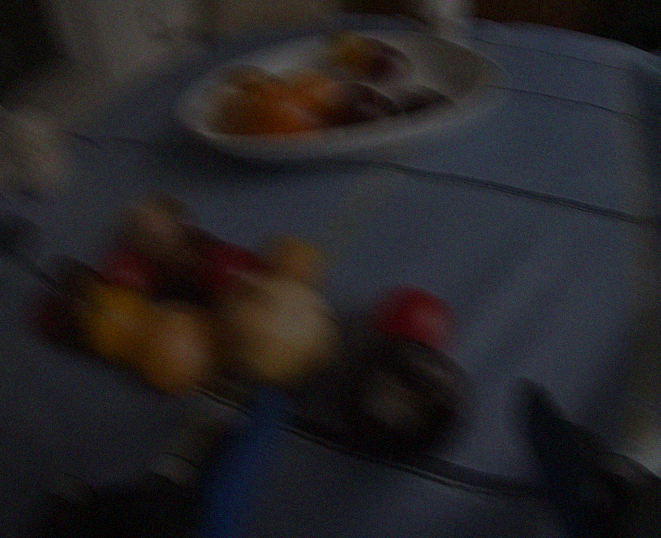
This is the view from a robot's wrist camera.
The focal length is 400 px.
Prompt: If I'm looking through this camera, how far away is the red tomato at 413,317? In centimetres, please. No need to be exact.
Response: 14

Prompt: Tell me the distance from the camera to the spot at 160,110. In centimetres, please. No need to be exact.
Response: 44

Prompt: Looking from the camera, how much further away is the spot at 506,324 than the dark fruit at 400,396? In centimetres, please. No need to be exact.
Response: 4

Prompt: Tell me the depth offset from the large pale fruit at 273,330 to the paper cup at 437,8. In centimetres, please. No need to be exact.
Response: 26

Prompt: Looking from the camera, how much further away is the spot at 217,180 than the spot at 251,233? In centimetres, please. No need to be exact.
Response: 5

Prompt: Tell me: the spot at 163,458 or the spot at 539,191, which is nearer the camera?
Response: spot at 163,458

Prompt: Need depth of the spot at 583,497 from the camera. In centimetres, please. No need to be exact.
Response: 6

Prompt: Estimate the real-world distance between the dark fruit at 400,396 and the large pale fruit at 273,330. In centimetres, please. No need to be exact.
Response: 5

